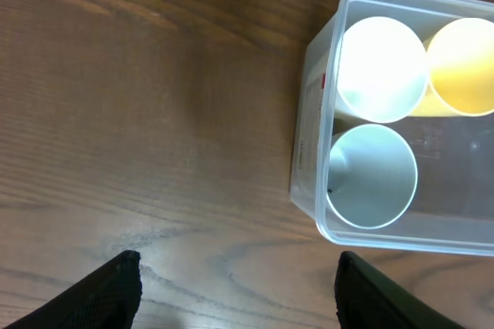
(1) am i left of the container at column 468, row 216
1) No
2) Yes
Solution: 2)
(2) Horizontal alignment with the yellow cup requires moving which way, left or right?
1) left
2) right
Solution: 2)
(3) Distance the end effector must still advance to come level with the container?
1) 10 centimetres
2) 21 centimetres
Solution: 2)
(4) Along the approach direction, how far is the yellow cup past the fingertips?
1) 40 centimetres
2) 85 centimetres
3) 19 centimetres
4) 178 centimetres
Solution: 3)
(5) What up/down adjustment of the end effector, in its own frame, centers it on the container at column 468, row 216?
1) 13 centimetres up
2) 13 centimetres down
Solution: 2)
